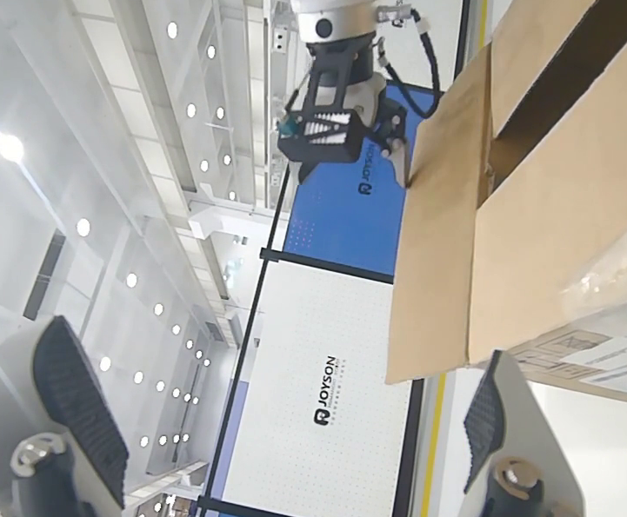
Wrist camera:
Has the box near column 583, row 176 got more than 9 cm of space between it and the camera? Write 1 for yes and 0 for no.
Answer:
1
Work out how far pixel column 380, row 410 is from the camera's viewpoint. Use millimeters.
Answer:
2291
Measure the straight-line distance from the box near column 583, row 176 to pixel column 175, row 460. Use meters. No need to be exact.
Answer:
11.54
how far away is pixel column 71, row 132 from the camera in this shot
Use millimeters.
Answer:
7979
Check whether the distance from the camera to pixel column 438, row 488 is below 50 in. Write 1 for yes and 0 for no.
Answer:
0
